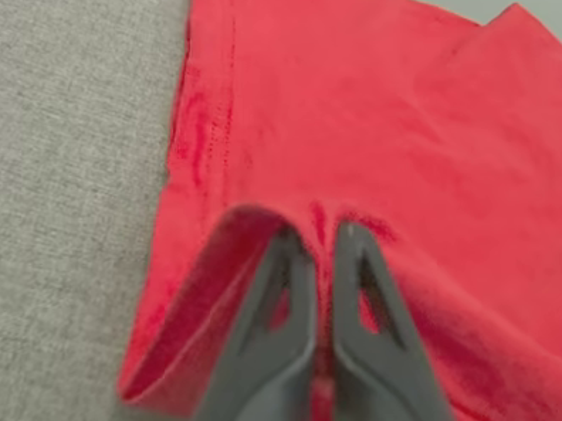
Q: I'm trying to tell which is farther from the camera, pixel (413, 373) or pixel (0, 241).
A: pixel (0, 241)
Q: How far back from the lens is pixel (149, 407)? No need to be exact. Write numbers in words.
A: one hundred forty-six millimetres
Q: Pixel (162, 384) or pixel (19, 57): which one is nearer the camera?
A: pixel (162, 384)
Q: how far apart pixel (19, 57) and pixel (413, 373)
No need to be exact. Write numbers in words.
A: one hundred seventy-four millimetres
